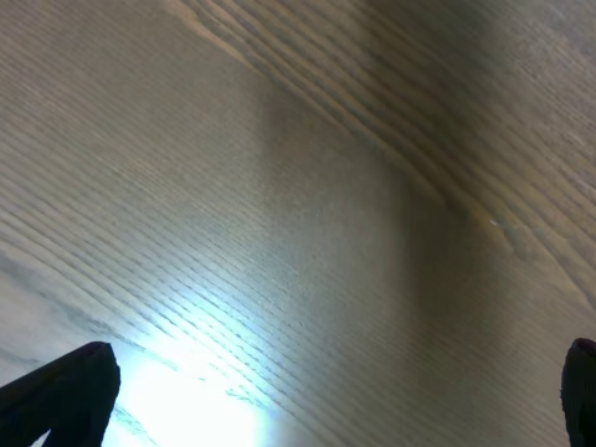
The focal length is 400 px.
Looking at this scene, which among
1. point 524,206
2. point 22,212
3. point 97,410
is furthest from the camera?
point 524,206

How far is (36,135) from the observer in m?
0.257

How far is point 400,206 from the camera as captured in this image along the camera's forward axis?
10.72 inches

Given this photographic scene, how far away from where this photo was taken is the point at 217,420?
0.883 ft

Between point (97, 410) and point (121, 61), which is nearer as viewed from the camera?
point (97, 410)

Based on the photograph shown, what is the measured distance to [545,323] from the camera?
11.07 inches

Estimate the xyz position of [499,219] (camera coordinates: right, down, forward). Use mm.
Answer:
(141, -3, 277)

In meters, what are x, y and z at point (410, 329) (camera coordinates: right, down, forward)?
(0.077, 0.073, 0.275)

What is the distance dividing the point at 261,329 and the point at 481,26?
0.836ft

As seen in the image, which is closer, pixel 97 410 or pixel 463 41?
pixel 97 410

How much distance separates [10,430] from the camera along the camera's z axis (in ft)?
0.214

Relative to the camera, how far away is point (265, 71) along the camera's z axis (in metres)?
0.264

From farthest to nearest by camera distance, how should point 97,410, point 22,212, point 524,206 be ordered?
1. point 524,206
2. point 22,212
3. point 97,410

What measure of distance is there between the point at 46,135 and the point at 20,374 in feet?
0.504

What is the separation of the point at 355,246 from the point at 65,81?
0.214 metres

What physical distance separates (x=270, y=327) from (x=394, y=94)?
177 mm

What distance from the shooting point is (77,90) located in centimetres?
25.7

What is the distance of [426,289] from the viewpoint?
27.5 centimetres

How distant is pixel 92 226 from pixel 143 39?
12.4 centimetres

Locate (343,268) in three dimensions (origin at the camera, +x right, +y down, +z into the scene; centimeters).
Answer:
(3.1, 3.0, 27.1)

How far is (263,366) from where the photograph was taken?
0.270 meters

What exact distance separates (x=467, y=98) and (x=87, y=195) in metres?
0.260
